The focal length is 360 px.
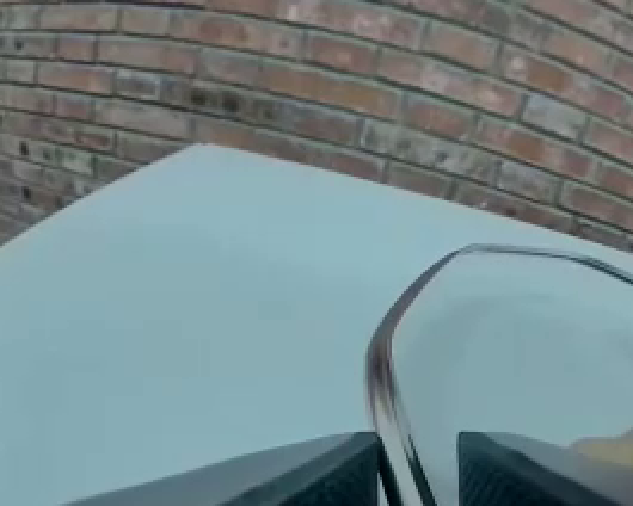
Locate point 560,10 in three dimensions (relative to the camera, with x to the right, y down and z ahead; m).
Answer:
(0.345, -0.380, 0.402)

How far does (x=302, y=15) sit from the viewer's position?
1.695 ft

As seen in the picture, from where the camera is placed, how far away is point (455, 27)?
463 mm

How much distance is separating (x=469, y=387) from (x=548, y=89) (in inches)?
20.08

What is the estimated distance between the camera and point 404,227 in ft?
1.261

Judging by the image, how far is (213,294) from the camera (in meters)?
0.245

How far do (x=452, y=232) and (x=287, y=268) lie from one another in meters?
0.212

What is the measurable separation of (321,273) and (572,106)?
503 mm

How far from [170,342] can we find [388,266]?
0.183 metres

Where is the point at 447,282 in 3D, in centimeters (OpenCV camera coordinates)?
(11.2, 2.6, 29.5)

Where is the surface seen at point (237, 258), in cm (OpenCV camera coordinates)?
(-6.1, 0.5, 28.5)

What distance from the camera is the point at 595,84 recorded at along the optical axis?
0.430m

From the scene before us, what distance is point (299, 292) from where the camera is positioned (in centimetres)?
26.0

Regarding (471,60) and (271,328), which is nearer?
(271,328)

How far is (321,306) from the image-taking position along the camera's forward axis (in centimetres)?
24.8

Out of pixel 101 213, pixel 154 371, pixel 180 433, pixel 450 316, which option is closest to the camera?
pixel 180 433

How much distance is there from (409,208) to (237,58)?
391mm

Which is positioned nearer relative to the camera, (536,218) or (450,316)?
(450,316)

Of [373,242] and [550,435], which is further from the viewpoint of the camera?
[373,242]

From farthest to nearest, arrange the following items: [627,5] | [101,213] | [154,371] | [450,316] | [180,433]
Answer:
[627,5] > [101,213] > [450,316] > [154,371] > [180,433]

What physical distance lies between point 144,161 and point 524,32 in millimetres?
713

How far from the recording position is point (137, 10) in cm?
57.5

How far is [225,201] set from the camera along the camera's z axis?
14.61 inches
